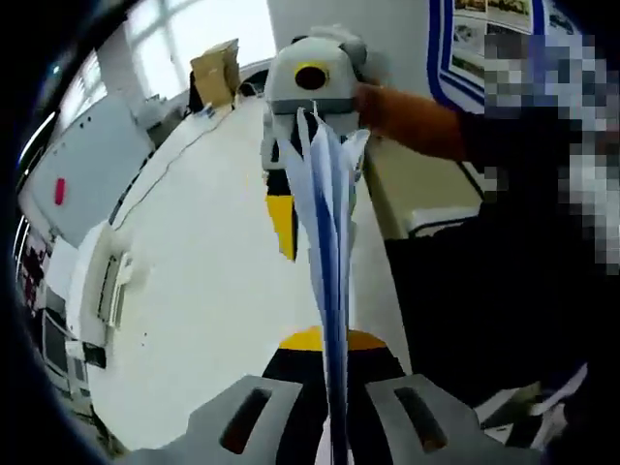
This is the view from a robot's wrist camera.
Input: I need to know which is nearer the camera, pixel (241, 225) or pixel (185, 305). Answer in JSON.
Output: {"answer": "pixel (185, 305)"}
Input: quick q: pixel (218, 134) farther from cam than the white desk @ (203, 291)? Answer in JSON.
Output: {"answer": true}
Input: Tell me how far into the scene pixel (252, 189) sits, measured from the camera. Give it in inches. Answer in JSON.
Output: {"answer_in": 20.6}
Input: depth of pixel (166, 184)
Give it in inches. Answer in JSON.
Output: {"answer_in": 24.8}
